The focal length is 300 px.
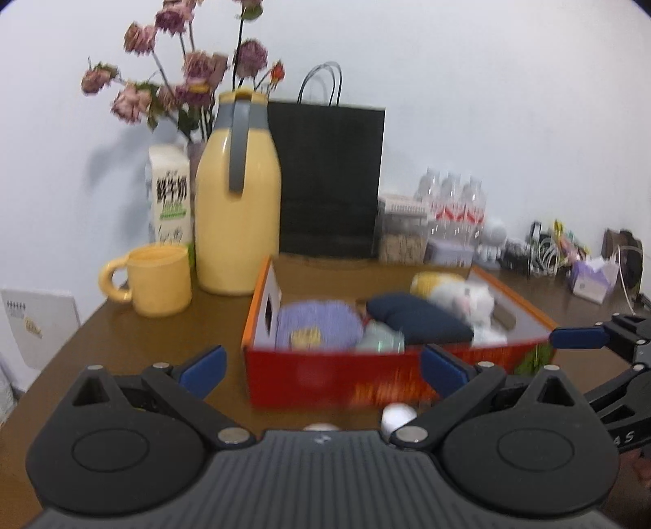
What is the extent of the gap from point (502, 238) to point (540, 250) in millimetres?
161

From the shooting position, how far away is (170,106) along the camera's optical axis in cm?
46.3

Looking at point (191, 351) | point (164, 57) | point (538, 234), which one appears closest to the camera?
point (191, 351)

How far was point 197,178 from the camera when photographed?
0.42 meters

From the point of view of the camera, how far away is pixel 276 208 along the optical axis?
0.47 metres

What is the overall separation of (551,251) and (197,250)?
0.90 m

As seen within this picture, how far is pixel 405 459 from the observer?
5.1 cm

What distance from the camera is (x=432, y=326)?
262 mm

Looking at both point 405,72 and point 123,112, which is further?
point 405,72

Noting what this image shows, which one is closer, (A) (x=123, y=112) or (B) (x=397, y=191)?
(A) (x=123, y=112)

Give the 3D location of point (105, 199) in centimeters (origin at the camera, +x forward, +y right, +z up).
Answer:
(60.6, -55.1, 18.3)

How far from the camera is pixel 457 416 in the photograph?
6.5 centimetres

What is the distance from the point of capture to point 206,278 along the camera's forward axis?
0.45 m

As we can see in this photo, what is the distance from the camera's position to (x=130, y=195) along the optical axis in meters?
0.61

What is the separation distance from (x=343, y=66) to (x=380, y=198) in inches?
13.15

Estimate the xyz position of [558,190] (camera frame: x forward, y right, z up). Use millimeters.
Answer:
(747, 769, 267)

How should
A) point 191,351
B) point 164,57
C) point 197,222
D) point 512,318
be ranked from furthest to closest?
point 164,57 > point 197,222 > point 512,318 > point 191,351

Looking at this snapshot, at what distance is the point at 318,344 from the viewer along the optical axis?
31.3 centimetres

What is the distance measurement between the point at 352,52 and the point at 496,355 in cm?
67.5

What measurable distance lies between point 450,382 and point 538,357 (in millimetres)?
234

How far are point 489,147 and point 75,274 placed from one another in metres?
1.21

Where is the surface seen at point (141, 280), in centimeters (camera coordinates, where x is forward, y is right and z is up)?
(35.1, -24.0, -1.1)
